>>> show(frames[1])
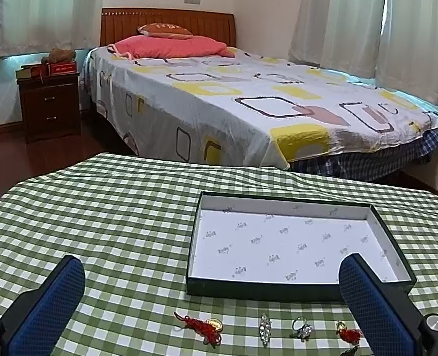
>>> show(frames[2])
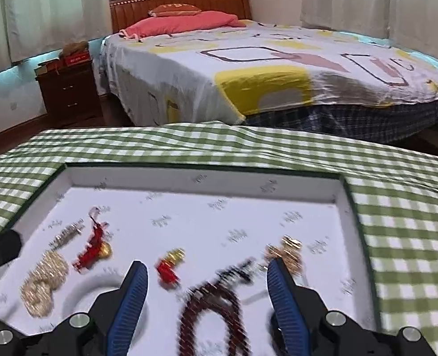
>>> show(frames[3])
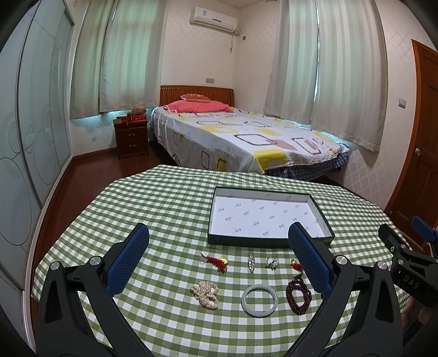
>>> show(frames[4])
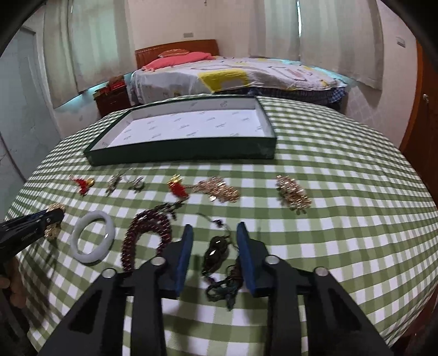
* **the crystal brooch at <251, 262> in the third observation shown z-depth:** 0.320m
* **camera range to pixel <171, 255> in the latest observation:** 0.083m
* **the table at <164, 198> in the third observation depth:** 0.511m
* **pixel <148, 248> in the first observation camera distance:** 0.447m
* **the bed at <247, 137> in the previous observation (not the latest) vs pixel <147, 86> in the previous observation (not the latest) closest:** the bed at <247, 137> in the previous observation (not the latest)
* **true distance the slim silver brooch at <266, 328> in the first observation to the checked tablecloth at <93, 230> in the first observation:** 0.309m
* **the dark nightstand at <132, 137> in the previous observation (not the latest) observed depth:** 1.931m
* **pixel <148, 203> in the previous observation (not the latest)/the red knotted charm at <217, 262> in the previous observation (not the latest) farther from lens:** pixel <148, 203> in the previous observation (not the latest)
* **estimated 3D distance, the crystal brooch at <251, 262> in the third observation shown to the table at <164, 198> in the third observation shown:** 0.327m
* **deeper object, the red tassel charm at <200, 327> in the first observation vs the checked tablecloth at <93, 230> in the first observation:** the checked tablecloth
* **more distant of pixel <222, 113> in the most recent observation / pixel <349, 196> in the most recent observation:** pixel <222, 113> in the most recent observation
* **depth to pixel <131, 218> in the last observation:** 0.170m
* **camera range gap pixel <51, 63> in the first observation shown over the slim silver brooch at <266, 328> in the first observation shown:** 1.538m
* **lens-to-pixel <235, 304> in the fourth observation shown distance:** 0.105m
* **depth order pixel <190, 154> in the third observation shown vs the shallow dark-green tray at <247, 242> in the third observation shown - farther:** pixel <190, 154> in the third observation shown
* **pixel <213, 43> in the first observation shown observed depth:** 2.319m
